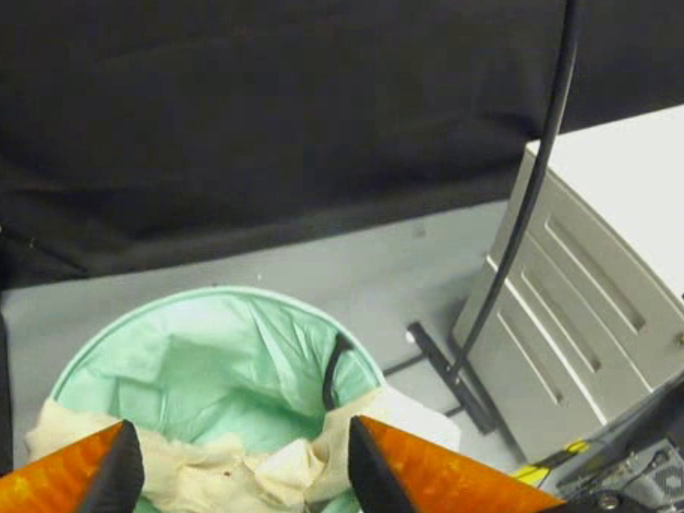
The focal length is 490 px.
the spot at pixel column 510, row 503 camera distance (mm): 92
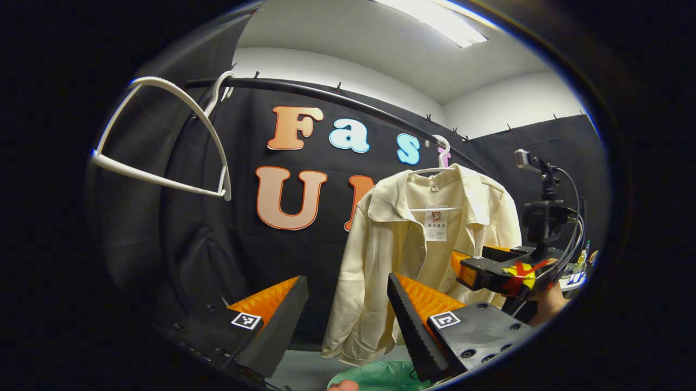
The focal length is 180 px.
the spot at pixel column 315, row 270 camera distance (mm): 742
